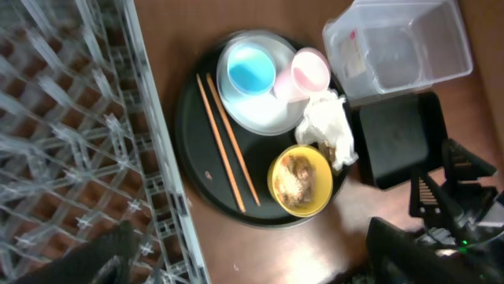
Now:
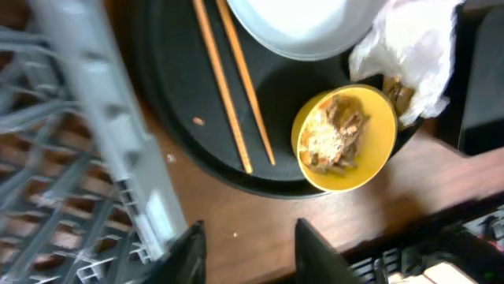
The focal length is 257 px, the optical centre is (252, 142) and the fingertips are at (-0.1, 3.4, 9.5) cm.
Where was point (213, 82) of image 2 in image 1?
[217, 151]
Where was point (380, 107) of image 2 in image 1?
[318, 159]
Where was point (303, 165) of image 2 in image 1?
[279, 202]
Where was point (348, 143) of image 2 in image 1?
[305, 185]
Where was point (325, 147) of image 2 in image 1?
[291, 190]
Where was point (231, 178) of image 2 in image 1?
[232, 215]
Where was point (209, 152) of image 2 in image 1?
[217, 198]
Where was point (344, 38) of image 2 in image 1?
[290, 122]
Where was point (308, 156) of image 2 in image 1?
[281, 197]
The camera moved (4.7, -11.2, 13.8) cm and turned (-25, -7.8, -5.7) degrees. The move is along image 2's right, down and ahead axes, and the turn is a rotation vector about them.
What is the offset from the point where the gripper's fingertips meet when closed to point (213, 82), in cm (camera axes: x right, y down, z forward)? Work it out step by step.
In image 1: (217, 151)
Lens distortion: small
Without the rotation = (217, 151) rotated by (25, 7.8, 5.7) degrees = (256, 31)
Disparity in y = 31 - 82 = -51 px
Pixels from centre = 31 - 142 = -111 px
Depth = (focal length · move down - pixels from centre · move ahead) / disparity = (257 · (-11.2) - (-111) · 13.8) / (-51) = (-2878.4 - (-1531.8)) / (-51) = -1346.6 / (-51) = 26.4 cm
Right of the camera = (x - centre x) · depth / focal length = (213 - 252) · 26.4 / 257 = -4.0 cm
Down from the camera = (y - centre y) · depth / focal length = (82 - 142) · 26.4 / 257 = -6.2 cm
Offset = (right, down, depth) - fingertips = (-4.0, -6.2, 26.4) - (-0.1, 3.4, 9.5) = (-3.9, -9.6, 16.9) cm
Between the fingers? no
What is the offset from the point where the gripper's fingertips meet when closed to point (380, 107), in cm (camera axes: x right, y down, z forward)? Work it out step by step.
In image 1: (318, 159)
Lens distortion: small
Without the rotation = (318, 159) rotated by (25, 7.8, 5.7) degrees = (367, 50)
Disparity in y = 50 - 107 = -57 px
Pixels from centre = 50 - 142 = -92 px
Depth = (focal length · move down - pixels from centre · move ahead) / disparity = (257 · (-11.2) - (-92) · 13.8) / (-57) = (-2878.4 - (-1269.6)) / (-57) = -1608.8 / (-57) = 28.2 cm
Right of the camera ≈ 14.2 cm
Down from the camera ≈ -3.9 cm
Offset = (right, down, depth) - fingertips = (14.2, -3.9, 28.2) - (-0.1, 3.4, 9.5) = (14.3, -7.3, 18.7) cm
Between the fingers? no
